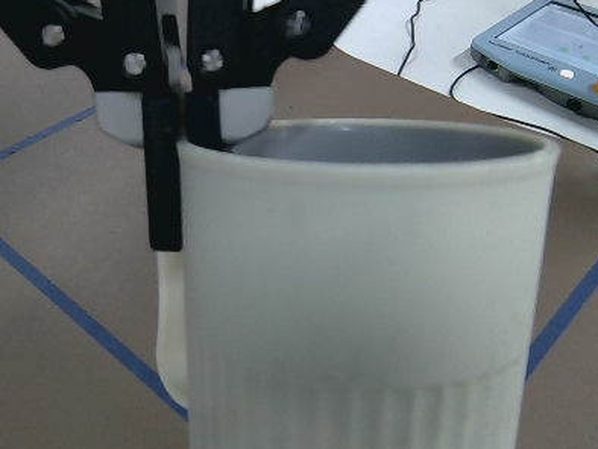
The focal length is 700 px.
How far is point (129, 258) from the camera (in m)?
0.485
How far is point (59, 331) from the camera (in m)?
0.438
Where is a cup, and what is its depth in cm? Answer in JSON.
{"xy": [365, 251], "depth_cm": 14.4}
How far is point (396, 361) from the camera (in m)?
0.150
